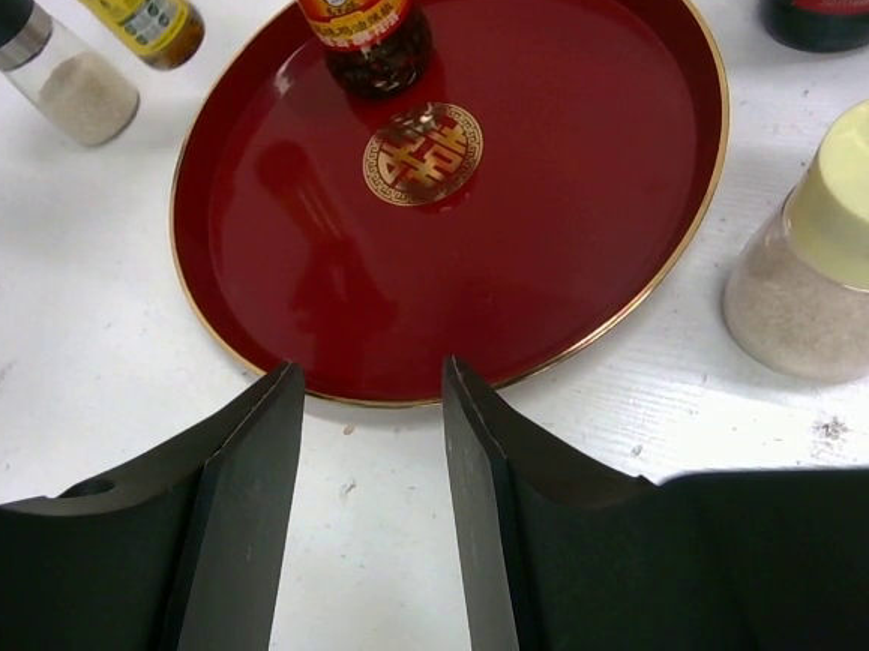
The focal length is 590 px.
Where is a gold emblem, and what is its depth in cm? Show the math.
Position in the image: (423, 152)
Edge pixels: (365, 179), (480, 133)
Apparent size = √((480 − 365)² + (179 − 133)²) = 124 px
Actual size ≈ 7.0 cm
Depth = focal length × actual size / apparent size = 590 × 7.0 / 124 = 33.3 cm
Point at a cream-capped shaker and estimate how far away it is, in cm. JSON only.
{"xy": [809, 261], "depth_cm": 17.6}
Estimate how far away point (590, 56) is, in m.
0.32
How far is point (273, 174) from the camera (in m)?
0.36
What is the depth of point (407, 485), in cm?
26.7
